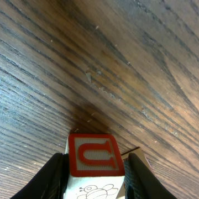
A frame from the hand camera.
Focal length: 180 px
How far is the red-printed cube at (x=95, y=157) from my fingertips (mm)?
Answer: The gap from the gripper tips to the red-printed cube at (x=95, y=157) is around 5mm.
